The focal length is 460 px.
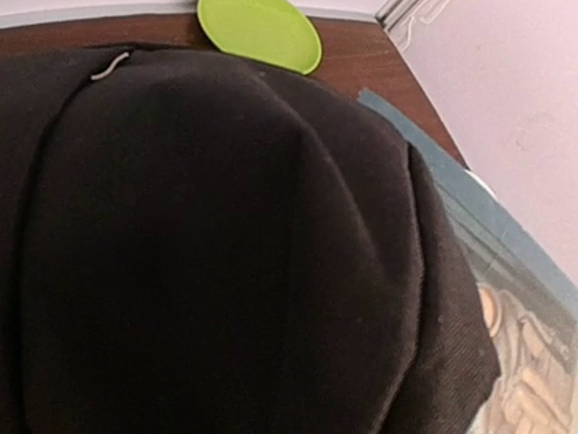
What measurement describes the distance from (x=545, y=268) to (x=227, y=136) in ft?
0.604

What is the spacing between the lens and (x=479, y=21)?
0.595m

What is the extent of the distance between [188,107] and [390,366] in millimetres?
91

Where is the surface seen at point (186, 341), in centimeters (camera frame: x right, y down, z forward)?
(-2.7, 3.3, 11.7)

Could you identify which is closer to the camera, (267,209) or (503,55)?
(267,209)

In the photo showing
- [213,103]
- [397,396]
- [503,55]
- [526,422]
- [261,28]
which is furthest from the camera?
[503,55]

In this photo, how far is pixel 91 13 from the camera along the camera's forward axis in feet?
1.339

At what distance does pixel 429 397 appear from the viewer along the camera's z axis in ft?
0.279

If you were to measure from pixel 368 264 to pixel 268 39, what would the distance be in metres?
0.453

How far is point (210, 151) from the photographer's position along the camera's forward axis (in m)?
0.127

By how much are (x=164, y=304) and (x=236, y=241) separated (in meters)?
0.027

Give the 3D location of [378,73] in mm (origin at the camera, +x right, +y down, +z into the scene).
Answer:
(118, -191, 588)

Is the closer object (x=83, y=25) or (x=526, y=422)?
(x=526, y=422)

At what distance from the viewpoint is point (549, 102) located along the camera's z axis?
0.547 metres

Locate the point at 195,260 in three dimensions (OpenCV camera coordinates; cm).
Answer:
(-2.5, 1.2, 12.2)

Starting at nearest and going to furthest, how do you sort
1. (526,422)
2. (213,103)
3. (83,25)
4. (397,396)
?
(397,396), (213,103), (526,422), (83,25)

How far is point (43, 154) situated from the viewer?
0.460ft

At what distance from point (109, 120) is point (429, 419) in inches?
4.92

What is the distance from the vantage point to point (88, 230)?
0.131 meters

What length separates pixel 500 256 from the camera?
0.656ft

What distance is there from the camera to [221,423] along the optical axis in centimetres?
10.6

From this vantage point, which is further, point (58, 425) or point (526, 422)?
point (526, 422)

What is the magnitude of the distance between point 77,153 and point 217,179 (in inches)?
2.04
